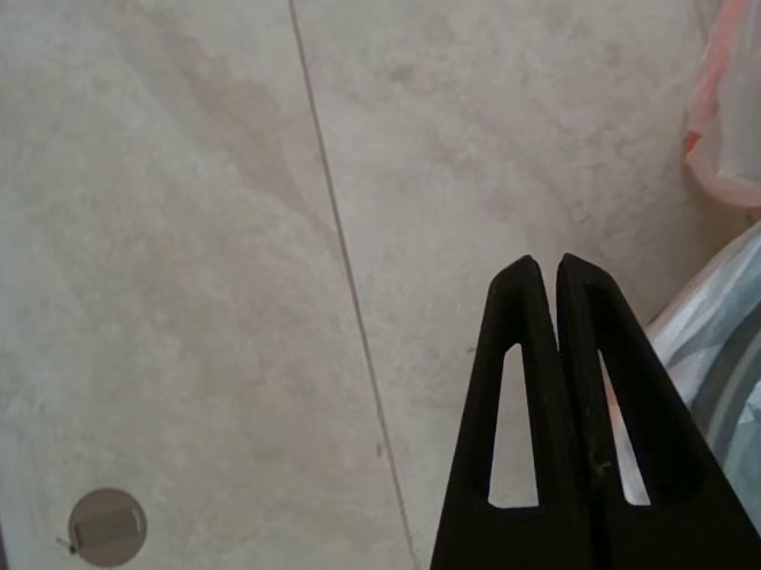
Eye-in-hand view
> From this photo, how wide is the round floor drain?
6.4 centimetres
